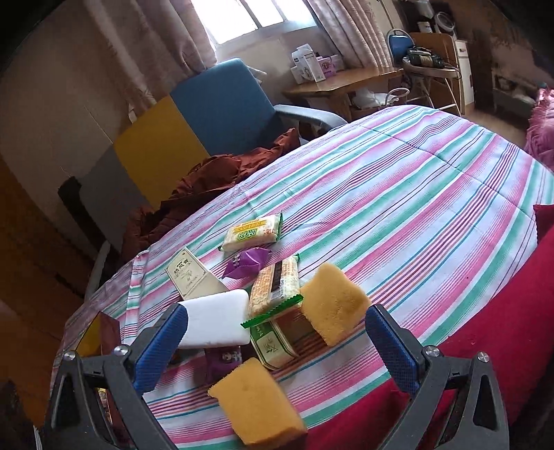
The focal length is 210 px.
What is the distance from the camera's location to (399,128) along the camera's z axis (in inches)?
14.83

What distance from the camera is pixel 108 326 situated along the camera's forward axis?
1.056ft

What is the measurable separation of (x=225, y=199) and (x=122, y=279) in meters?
0.37

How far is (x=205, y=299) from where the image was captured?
0.22 metres

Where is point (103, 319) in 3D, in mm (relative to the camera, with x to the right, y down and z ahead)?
(-366, 162, 320)

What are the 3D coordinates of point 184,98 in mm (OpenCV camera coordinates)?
(-421, -661, 748)

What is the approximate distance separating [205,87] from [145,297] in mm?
908

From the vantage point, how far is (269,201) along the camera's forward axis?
39.0 centimetres

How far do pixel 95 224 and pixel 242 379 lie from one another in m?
1.26

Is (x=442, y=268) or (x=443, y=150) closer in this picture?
(x=442, y=268)

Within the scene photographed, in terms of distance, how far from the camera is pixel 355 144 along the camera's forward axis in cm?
39.7

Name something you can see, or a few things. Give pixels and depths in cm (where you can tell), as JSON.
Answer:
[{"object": "striped tablecloth", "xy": [398, 194], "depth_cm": 27.1}, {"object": "cream box", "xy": [188, 273], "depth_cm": 27.9}, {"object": "cluttered wooden desk", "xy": [346, 82], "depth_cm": 71.7}, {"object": "red cloth", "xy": [485, 312]}, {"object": "purple wrapper", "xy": [246, 263], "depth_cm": 26.4}, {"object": "white sponge", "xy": [217, 321], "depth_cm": 20.2}]

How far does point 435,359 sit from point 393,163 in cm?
35.1

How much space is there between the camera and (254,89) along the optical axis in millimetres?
802

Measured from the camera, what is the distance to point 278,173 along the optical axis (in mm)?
438

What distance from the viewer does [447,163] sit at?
0.26 metres

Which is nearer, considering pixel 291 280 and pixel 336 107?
pixel 291 280

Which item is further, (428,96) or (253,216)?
(428,96)
